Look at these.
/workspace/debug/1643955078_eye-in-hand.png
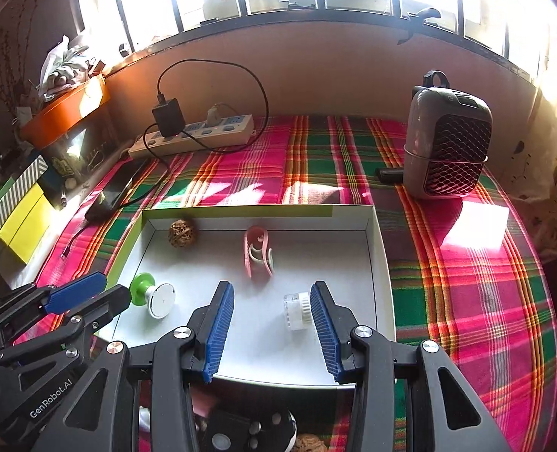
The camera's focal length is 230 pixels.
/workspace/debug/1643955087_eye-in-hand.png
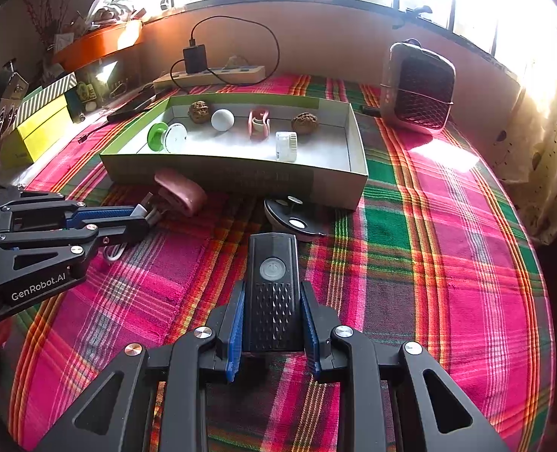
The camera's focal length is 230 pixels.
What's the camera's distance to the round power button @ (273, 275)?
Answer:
~0.111 metres
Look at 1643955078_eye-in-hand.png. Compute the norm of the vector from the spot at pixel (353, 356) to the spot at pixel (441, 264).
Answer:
~0.177 metres
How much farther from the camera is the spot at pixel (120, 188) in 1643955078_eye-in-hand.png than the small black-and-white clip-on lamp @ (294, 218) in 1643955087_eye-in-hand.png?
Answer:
0.174 metres
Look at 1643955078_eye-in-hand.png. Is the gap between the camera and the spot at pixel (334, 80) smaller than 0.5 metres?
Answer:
Yes
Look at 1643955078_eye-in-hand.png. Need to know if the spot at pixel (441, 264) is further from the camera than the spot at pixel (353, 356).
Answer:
Yes
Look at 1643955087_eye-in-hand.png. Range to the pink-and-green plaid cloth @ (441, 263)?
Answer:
~0.145 metres
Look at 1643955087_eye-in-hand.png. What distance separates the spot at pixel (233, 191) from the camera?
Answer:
~0.183 metres
